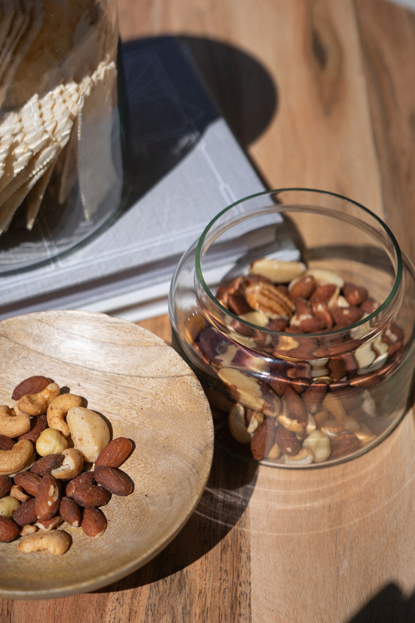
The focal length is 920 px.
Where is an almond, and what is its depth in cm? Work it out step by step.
Location: (263, 438)
Endpoints: (256, 460), (270, 417)
Size in pixels = √((270 − 256)² + (460 − 417)²) = 45 px
Actual size ≈ 2.3 cm
Depth = focal length × actual size ÷ size in pixels = 920 × 2.3 ÷ 45 = 47.0 cm
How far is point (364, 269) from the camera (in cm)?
56.9
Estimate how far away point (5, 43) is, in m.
0.433
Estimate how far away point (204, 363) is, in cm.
48.1
